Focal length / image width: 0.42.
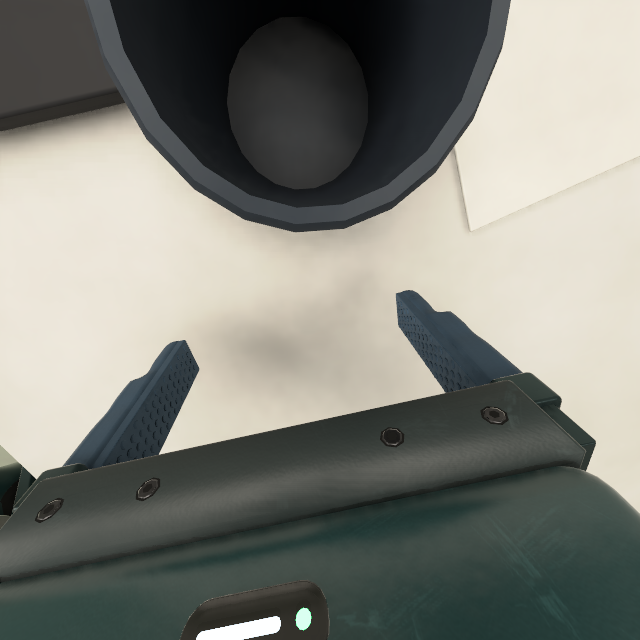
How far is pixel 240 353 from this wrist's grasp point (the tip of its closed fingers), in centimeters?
9.0

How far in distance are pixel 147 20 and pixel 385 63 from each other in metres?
0.09

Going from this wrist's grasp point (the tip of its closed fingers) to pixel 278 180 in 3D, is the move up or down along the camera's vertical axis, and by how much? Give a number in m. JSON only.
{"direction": "up", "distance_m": 0.089}

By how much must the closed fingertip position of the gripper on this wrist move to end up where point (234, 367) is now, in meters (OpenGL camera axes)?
(-0.055, -0.032, -0.078)

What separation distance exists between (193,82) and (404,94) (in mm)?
75

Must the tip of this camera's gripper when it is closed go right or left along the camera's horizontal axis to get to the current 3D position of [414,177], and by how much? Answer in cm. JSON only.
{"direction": "right", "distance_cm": 3.8}

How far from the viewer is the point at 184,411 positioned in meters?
0.25

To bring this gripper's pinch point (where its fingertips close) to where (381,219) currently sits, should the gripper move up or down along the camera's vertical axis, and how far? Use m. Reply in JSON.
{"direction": "up", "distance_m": 0.073}

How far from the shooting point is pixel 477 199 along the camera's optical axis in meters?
0.18

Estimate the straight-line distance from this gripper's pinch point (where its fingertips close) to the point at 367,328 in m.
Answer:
0.09

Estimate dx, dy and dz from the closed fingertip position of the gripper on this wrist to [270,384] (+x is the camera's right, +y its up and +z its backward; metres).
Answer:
(-0.028, -0.048, -0.089)

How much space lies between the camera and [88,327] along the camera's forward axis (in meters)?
0.20

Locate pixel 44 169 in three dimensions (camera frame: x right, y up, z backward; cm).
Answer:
(-15.5, 8.5, -16.0)

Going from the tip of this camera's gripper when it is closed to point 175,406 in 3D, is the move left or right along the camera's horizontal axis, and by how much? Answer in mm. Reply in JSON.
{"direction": "left", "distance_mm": 50}

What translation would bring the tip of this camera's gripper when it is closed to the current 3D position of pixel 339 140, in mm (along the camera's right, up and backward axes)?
(25, 108, -9)

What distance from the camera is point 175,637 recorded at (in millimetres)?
37

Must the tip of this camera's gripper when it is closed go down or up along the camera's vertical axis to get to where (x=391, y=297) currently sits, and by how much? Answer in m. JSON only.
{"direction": "up", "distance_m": 0.023}

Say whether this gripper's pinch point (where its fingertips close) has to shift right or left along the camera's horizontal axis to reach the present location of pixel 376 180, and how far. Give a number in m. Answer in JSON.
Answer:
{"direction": "right", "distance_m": 0.031}

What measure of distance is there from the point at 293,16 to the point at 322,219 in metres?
0.14

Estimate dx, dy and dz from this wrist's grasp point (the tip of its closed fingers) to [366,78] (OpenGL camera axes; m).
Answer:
(0.038, 0.130, 0.006)
